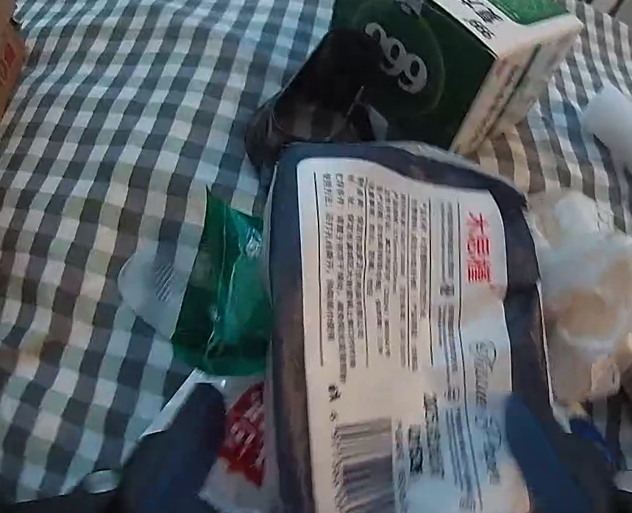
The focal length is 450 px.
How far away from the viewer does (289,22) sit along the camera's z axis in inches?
9.50

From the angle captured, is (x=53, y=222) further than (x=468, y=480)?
Yes

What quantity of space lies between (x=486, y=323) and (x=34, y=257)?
17.2 centimetres

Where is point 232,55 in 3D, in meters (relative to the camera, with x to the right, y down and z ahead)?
(-0.046, -0.106, 0.221)

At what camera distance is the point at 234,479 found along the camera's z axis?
127mm

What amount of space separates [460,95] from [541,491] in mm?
145

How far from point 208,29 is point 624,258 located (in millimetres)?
232

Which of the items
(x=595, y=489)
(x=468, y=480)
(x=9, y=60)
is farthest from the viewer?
(x=9, y=60)

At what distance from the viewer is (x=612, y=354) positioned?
127 mm

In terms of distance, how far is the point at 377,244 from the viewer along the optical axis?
10.6 centimetres

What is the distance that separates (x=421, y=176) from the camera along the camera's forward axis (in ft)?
0.38

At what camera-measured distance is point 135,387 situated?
148mm

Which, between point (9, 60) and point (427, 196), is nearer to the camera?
point (427, 196)

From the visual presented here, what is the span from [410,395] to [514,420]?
2.5 cm

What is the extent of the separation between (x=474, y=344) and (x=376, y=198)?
0.144 ft

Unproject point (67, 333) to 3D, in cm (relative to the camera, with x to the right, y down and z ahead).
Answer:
(-9.6, 2.8, 15.4)

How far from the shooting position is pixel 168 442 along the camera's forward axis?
0.261ft

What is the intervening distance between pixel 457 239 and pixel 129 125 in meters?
0.16

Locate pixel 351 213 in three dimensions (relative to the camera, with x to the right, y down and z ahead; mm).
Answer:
(8, -10, 109)

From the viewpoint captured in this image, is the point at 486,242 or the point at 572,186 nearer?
the point at 486,242

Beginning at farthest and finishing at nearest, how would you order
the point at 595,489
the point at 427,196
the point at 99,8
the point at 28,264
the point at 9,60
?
the point at 99,8
the point at 9,60
the point at 28,264
the point at 427,196
the point at 595,489

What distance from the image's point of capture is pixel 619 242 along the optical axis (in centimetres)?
13.2

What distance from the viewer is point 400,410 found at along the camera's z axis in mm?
94
